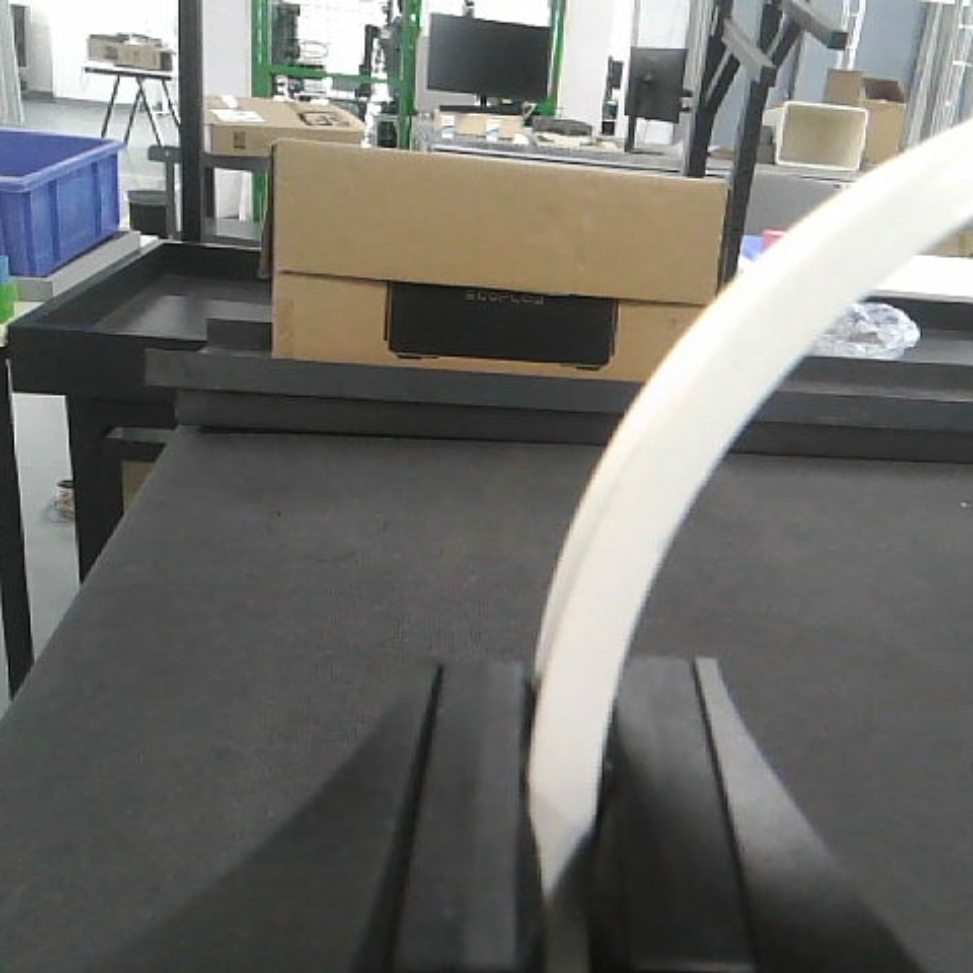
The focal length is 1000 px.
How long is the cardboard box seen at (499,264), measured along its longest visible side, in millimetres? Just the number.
442
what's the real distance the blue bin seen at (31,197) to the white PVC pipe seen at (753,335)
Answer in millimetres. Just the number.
1572
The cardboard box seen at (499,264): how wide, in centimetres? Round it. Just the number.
21
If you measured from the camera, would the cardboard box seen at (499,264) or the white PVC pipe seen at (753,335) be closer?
white PVC pipe
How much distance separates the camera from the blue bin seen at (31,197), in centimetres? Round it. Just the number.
143
